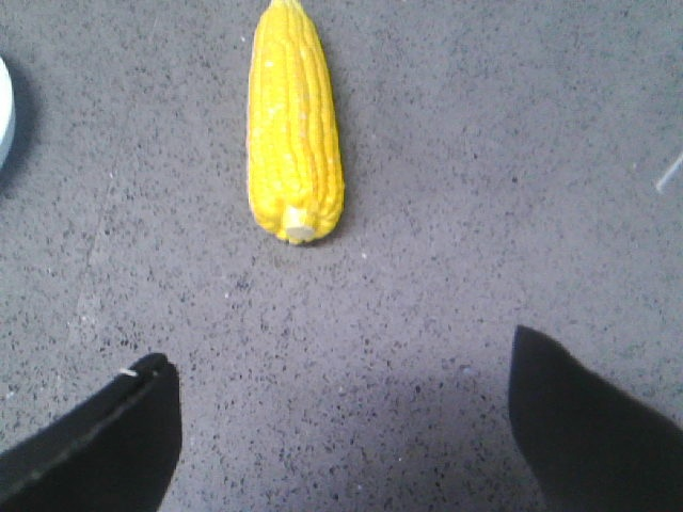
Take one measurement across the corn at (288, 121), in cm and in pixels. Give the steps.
Physical size ≈ 4.7 cm
Edge pixels: (247, 122), (335, 120)
Apparent size = √((335 - 247)² + (122 - 120)²) = 88 px
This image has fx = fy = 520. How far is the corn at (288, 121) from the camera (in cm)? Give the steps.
Distance from the camera = focal length × physical size / apparent size = 520 × 4.7 / 88 = 27.8 cm
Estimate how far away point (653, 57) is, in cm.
36.1
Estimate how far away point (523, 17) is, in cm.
37.8
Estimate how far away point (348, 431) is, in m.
0.246
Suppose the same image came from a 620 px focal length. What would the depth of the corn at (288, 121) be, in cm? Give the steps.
Distance from the camera = focal length × physical size / apparent size = 620 × 4.7 / 88 = 33.1 cm
